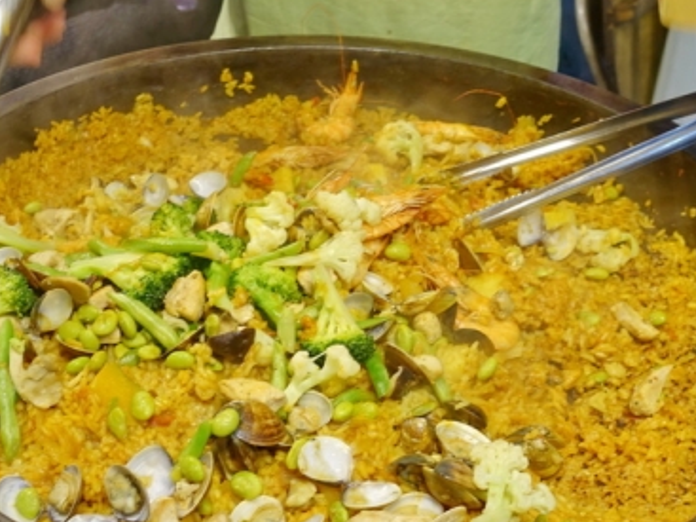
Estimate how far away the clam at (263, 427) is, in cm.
67.0
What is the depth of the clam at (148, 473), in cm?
65.7
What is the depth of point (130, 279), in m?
0.757
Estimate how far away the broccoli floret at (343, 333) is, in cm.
72.7
